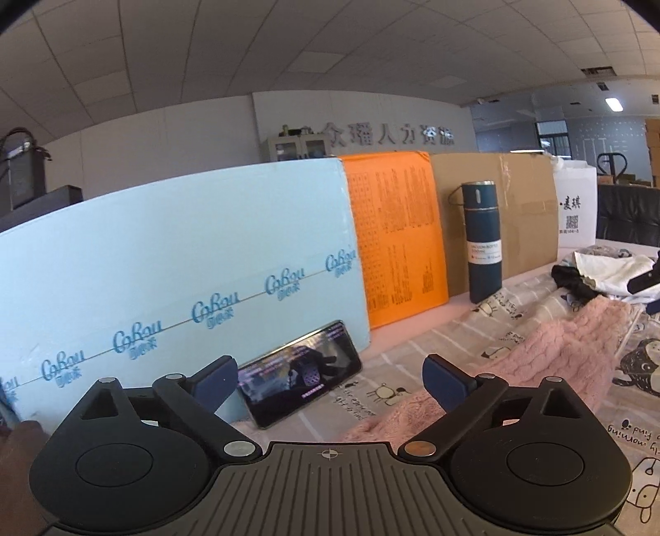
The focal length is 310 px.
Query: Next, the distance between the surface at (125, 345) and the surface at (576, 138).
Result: The distance of the surface at (125, 345) from the surface at (576, 138) is about 732 cm.
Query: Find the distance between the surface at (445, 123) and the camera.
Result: Looking through the camera, the surface at (445, 123) is about 505 cm away.
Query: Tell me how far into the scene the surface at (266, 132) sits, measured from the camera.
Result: The camera sees the surface at (266, 132) at a depth of 371 cm.
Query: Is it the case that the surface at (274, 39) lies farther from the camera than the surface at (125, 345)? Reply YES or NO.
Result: YES
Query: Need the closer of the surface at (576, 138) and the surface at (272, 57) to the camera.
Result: Between the surface at (576, 138) and the surface at (272, 57), the lens is nearest to the surface at (272, 57).
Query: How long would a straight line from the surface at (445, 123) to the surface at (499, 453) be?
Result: The estimated distance from the surface at (499, 453) to the surface at (445, 123) is 627 cm.
